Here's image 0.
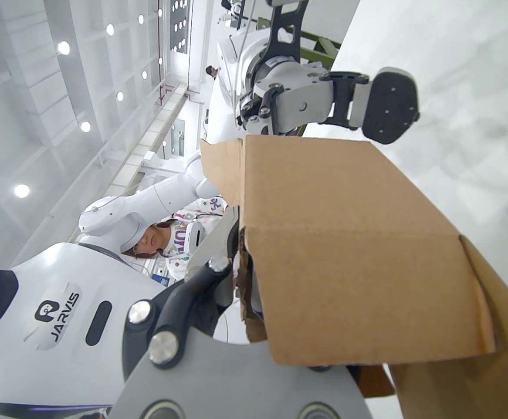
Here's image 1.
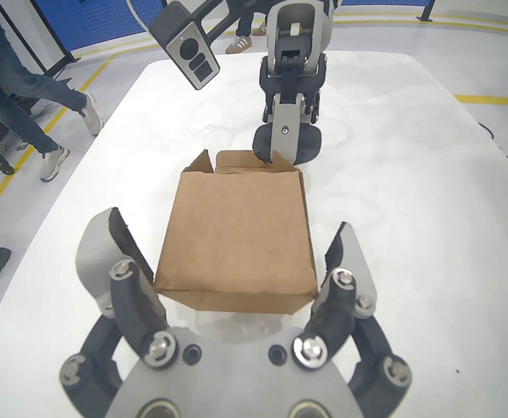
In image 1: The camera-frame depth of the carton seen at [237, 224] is 0.110 meters.
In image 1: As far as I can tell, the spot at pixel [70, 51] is 2.352 meters from the camera.
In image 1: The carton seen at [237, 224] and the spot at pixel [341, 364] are 0.128 meters apart.
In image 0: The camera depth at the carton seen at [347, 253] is 0.065 meters.
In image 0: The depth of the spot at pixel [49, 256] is 0.377 meters.
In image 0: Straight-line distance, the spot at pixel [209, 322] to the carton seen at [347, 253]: 0.056 meters.
